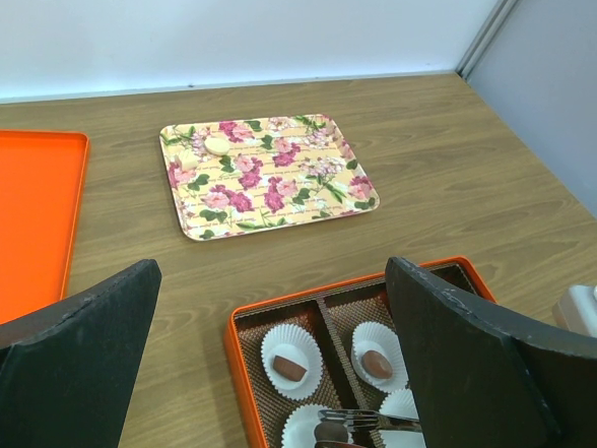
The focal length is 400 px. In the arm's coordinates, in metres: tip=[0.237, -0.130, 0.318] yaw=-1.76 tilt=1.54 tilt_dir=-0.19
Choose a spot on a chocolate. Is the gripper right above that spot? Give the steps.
Chocolate: at (284, 366)
Spot straight below the gripper: (217, 427)
Gap right in the picture ≈ 0.066 m
Gap up in the picture ≈ 0.059 m
Picture right, in the arm's axes = (cos(yaw), sin(yaw)) = (cos(-1.76), sin(-1.76)) = (-0.188, -0.982)
Picture up, in the arm's axes = (-sin(yaw), cos(yaw)) = (0.982, -0.188)
Move = gap right × picture right + gap up × picture up = 0.066 × (-0.188, -0.982) + 0.059 × (0.982, -0.188) = (0.046, -0.076) m
Target = tip + move = (0.237, -0.130) + (0.046, -0.076) = (0.283, -0.206) m
Length of the move = √(0.046² + (-0.076)²) = 0.089 m
Lined up (within 0.02 m)? 0.089 ≥ 0.02, so no
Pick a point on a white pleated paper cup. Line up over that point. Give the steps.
White pleated paper cup: at (286, 340)
Spot straight below the gripper: (217, 427)
Gap right in the picture ≈ 0.068 m
Gap up in the picture ≈ 0.086 m
Picture right, in the arm's axes = (cos(yaw), sin(yaw)) = (cos(-1.76), sin(-1.76)) = (-0.188, -0.982)
Picture up, in the arm's axes = (-sin(yaw), cos(yaw)) = (0.982, -0.188)
Move = gap right × picture right + gap up × picture up = 0.068 × (-0.188, -0.982) + 0.086 × (0.982, -0.188) = (0.072, -0.083) m
Target = tip + move = (0.237, -0.130) + (0.072, -0.083) = (0.309, -0.213) m
Length of the move = √(0.072² + (-0.083)²) = 0.110 m
Lined up before the move (within 0.02 m)? 0.110 ≥ 0.02, so no
